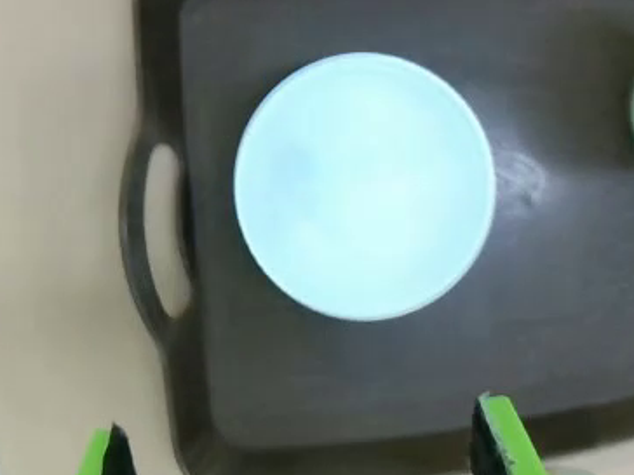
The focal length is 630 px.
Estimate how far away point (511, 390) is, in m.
0.353
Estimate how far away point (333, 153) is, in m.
0.309
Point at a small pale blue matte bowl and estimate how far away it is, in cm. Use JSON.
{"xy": [364, 169], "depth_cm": 30.9}
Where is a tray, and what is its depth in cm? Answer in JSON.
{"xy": [617, 305], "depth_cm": 36.1}
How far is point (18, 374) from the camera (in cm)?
31.1
